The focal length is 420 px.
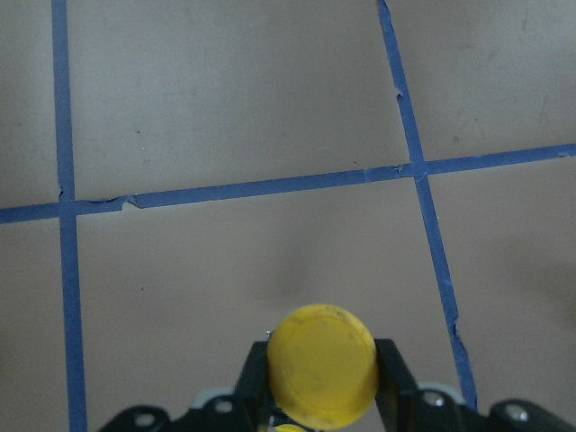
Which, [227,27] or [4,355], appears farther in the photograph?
[227,27]

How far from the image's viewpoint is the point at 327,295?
0.907 feet

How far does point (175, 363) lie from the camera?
261 mm

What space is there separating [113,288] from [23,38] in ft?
0.64

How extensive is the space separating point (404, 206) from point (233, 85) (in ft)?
0.49

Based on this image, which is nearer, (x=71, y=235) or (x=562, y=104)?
(x=71, y=235)

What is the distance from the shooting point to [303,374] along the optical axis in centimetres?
13.5

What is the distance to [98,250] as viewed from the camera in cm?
27.2

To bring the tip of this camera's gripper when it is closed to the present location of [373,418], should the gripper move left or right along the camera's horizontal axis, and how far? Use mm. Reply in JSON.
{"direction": "right", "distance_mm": 41}

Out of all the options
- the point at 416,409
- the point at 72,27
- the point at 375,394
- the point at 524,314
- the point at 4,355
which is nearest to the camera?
the point at 416,409

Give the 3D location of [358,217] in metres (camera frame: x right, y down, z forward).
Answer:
(0.048, 0.000, 0.289)

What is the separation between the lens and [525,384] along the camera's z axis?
273mm

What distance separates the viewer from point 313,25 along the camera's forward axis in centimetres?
31.9

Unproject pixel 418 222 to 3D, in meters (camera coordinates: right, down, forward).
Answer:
(0.090, 0.004, 0.292)

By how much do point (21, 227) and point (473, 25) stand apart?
362 millimetres

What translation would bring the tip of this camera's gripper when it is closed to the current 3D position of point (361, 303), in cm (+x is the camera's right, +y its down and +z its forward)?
(3.6, 0.0, 11.7)

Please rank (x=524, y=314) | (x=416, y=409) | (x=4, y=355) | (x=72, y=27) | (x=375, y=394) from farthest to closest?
(x=72, y=27)
(x=524, y=314)
(x=4, y=355)
(x=375, y=394)
(x=416, y=409)

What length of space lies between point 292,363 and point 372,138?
20.5 centimetres

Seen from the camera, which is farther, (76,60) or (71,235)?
(76,60)

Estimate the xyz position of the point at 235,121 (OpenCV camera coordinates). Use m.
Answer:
(-0.038, -0.068, 0.298)

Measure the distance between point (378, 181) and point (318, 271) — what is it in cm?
7.7

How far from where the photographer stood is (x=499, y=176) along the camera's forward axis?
0.995ft

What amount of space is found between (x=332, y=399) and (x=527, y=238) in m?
0.23

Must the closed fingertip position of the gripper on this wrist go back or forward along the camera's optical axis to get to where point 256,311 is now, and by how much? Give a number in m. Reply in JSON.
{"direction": "forward", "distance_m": 0.111}

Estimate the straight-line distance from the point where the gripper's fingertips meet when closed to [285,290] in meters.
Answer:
0.12

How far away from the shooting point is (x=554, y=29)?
0.33m

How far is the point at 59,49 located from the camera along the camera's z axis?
29.9 centimetres
